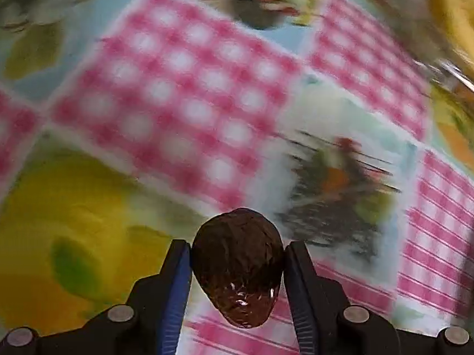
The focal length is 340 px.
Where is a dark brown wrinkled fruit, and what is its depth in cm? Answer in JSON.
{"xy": [238, 248], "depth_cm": 10.8}
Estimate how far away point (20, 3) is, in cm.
18.2
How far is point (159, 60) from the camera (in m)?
0.20
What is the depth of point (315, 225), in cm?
20.2
